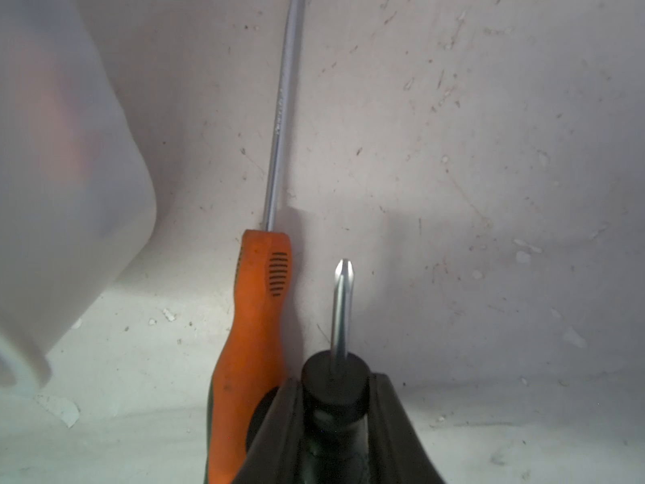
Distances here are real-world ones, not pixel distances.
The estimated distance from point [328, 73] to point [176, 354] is 139 mm.
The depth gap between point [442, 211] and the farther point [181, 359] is 26 mm.
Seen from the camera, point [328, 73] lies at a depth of 113 mm.
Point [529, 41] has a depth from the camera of 99 mm.
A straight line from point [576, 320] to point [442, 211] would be 65 mm long.
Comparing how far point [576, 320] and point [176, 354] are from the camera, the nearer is point [576, 320].
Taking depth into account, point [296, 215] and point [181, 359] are 86 mm apart.
